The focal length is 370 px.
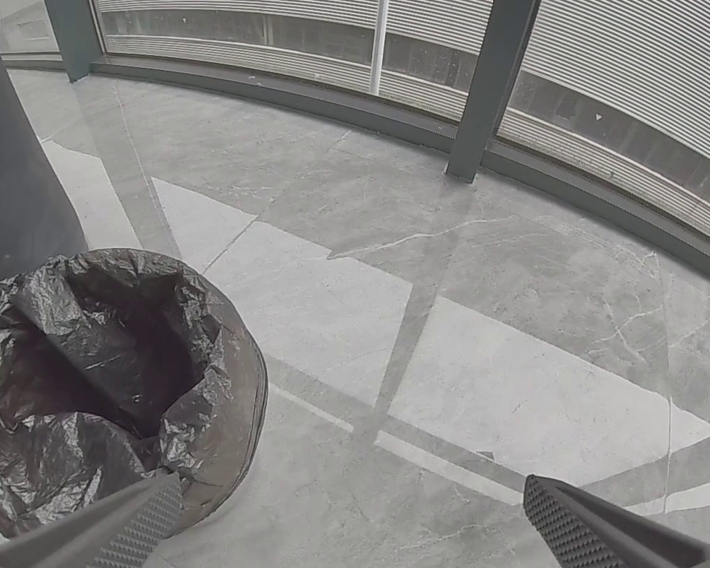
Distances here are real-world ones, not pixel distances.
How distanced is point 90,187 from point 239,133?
0.378 metres

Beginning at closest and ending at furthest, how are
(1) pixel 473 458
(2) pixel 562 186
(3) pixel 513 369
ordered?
(1) pixel 473 458, (3) pixel 513 369, (2) pixel 562 186

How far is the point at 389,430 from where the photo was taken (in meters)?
0.444

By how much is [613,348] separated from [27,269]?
0.922 metres

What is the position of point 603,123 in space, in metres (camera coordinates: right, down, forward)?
(0.549, -0.358, 0.685)

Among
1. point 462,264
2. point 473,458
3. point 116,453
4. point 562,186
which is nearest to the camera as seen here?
point 116,453

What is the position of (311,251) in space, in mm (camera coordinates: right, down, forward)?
(-75, -57, 624)

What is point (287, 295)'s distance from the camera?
1.844 feet

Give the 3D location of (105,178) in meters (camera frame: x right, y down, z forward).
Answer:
(-0.576, -0.250, 0.732)

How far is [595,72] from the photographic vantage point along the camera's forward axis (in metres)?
0.619

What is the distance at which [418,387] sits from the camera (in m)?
0.483

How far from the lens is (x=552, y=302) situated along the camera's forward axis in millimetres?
593

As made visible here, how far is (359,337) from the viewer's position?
52.6cm

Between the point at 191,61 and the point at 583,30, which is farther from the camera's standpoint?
the point at 191,61

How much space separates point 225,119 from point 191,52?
403 mm

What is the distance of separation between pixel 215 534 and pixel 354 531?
160mm

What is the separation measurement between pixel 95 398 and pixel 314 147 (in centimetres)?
71.1

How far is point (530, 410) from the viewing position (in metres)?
0.469

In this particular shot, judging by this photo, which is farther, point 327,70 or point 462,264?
point 327,70

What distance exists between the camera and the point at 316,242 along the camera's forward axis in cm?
63.8

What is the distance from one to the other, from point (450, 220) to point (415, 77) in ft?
1.356

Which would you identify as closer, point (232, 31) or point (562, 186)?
point (562, 186)

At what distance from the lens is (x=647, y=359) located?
0.531 m
